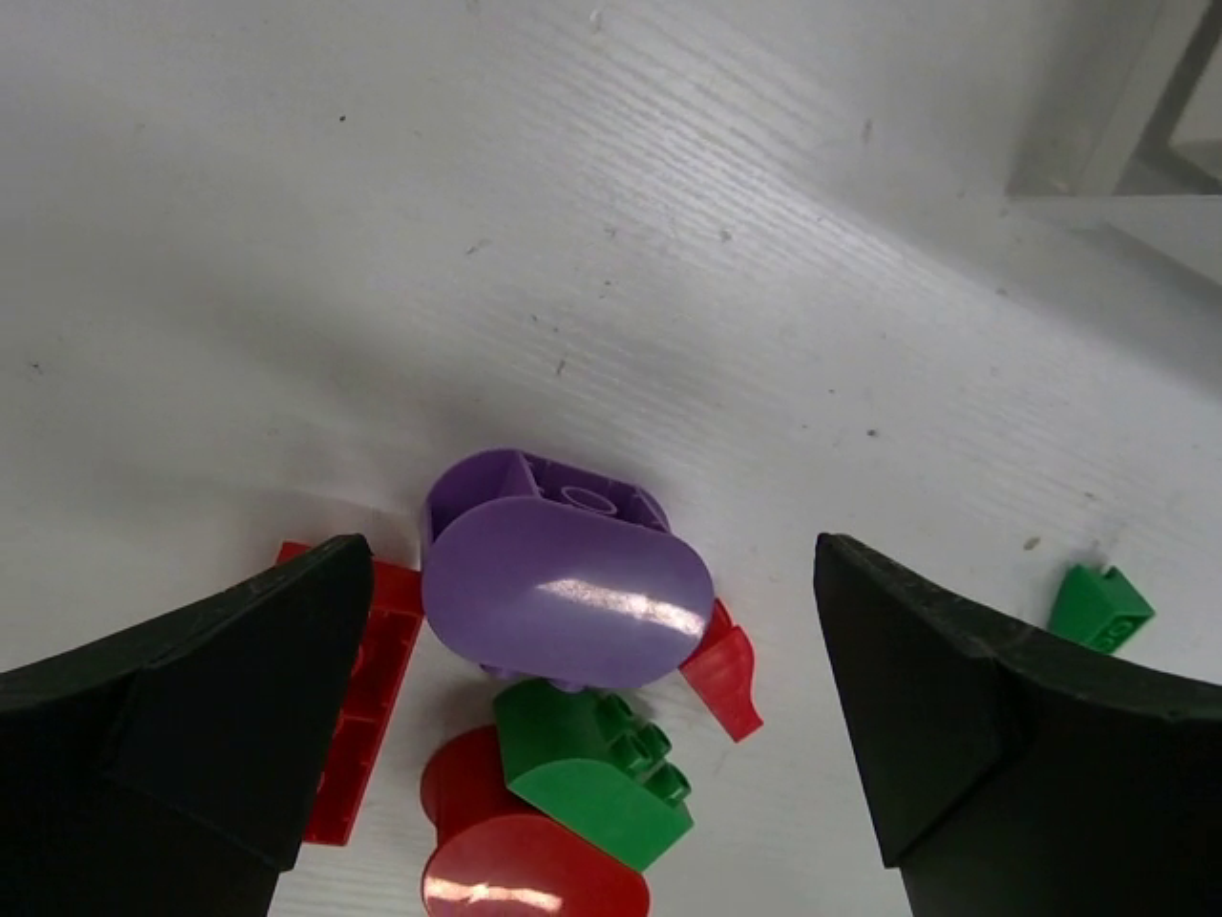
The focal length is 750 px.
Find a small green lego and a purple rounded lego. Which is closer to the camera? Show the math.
Small green lego: pixel (583, 759), depth: about 16.9 cm
Purple rounded lego: pixel (558, 577), depth: about 14.9 cm
Compare the depths: 14.9 < 16.9
Closer to the camera: purple rounded lego
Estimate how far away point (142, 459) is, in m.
0.155
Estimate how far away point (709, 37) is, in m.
0.154
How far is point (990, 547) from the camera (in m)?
0.219
